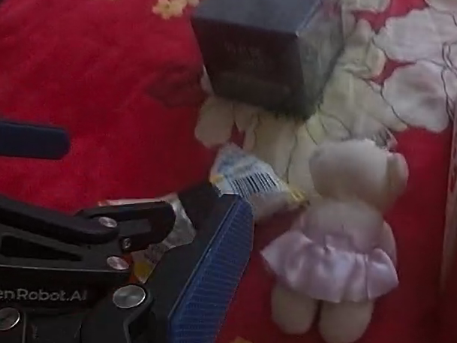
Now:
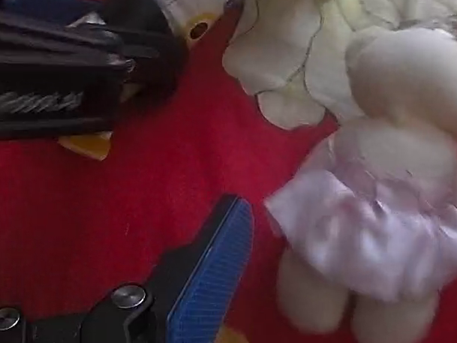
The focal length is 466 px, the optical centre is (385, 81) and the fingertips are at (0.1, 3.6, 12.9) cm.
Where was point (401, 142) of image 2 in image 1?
[339, 210]
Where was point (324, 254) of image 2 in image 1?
[295, 277]
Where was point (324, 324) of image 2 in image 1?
[301, 327]
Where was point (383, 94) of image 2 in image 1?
[329, 184]
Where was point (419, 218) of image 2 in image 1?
[352, 253]
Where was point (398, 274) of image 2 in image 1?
[340, 286]
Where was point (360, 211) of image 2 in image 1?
[316, 251]
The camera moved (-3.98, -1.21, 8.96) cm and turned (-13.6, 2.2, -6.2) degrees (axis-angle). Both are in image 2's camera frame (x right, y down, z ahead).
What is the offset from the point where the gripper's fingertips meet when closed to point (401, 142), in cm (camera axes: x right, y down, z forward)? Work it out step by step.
Same point in image 1: (339, 210)
Lens distortion: small
Corrected for the turn = (339, 210) rotated by (13.6, -2.2, 6.2) degrees = (315, 90)
Parallax in x = 315 − 401 = -86 px
Pixels from centre = 315 − 385 = -70 px
Depth = (focal length × move right − pixels from centre × move ahead) ÷ parallax = (466 × (-3.98) − (-70) × 8.96) ÷ (-86) = (-1854.68 − (-627.2)) ÷ (-86) = -1227.48 ÷ (-86) = 14.3 cm
Right of the camera = (x − centre x) × depth ÷ focal length = (401 − 385) × 14.3 ÷ 466 = 0.5 cm
Down from the camera = (y − centre y) × depth ÷ focal length = (142 − 81) × 14.3 ÷ 466 = 1.9 cm
Offset = (right, down, depth) − fingertips = (0.5, 1.9, 14.3) − (0.1, 3.6, 12.9) = (0.4, -1.7, 1.4) cm
Would closing now pinch that exact spot? no
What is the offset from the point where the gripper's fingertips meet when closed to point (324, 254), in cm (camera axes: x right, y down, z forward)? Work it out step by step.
Same point in image 1: (295, 277)
Lens distortion: too large to triangulate
Depth ≈ 12.4 cm
Right of the camera ≈ -1.7 cm
Down from the camera ≈ 4.9 cm
Offset = (right, down, depth) − fingertips = (-1.7, 4.9, 12.4) − (0.1, 3.6, 12.9) = (-1.8, 1.3, -0.5) cm
Would closing now pinch that exact spot? maybe
